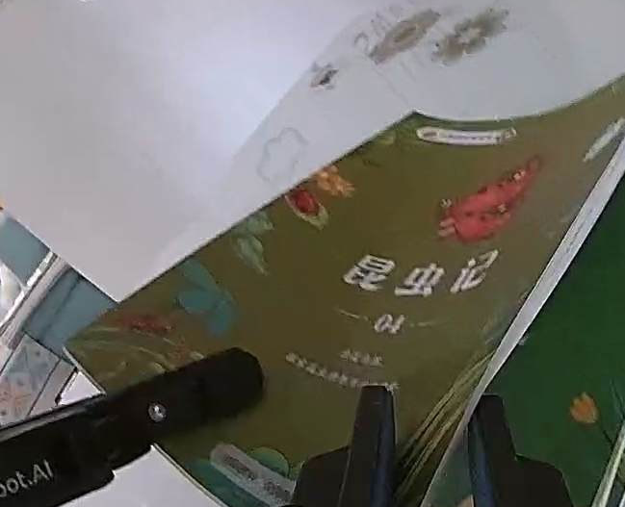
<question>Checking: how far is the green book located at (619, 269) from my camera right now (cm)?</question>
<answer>18.4 centimeters, roughly.</answer>
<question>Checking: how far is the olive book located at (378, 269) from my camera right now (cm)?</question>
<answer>21.4 centimeters, roughly.</answer>
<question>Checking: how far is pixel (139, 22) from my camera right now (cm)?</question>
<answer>137.8 centimeters, roughly.</answer>
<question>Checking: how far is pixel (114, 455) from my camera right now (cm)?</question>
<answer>13.5 centimeters, roughly.</answer>
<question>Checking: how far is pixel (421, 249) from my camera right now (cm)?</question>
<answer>21.4 centimeters, roughly.</answer>
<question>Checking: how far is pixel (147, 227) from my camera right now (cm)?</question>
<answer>147.4 centimeters, roughly.</answer>
